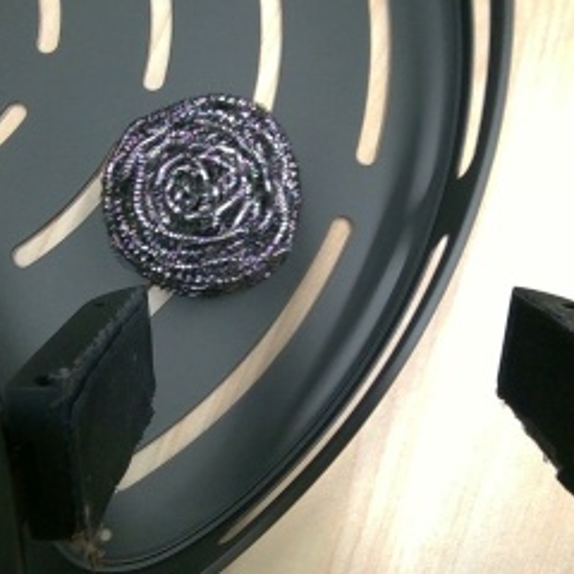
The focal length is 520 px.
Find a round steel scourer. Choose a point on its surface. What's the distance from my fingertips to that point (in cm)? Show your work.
Where the fingertips would meet: at (326, 321), depth ~ 11.4 cm
Round steel scourer: at (199, 173), depth ~ 14.0 cm
Ahead = object depth - fingertip depth = 14.0 - 11.4 = 2.6 cm
Right of the fingertips ~ -3.2 cm
Down from the fingertips ~ -3.8 cm
Distance = sqrt(ahead**2 + right**2 + down**2) = sqrt(2.6**2 + (-3.2)**2 + (-3.8)**2) = 5.6 cm
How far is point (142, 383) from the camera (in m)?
0.094
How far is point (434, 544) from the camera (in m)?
0.171
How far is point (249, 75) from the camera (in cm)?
18.8
